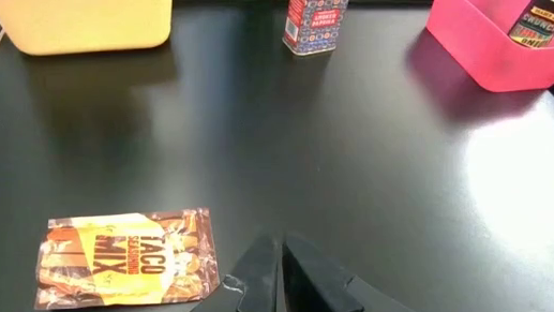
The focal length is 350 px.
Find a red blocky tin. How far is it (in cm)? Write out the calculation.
Location: (312, 33)
Opposite edges: (285, 27), (339, 27)
Size in the image = 339 − 285 = 54 px
Actual size ≈ 6.8 cm
Distance = focal length × actual size ÷ size in the image = 350 × 6.8 ÷ 54 = 44.1 cm
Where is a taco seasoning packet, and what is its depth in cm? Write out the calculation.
Location: (133, 257)
Opposite edges: (38, 266), (214, 253)
Size in the image = √((214 − 38)² + (266 − 253)²) = 176 px
Actual size ≈ 12.4 cm
Distance = focal length × actual size ÷ size in the image = 350 × 12.4 ÷ 176 = 24.7 cm
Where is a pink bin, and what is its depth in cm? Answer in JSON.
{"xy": [469, 23], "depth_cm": 44.9}
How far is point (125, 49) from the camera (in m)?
0.43
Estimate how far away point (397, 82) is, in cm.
44.3
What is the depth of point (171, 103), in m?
0.38
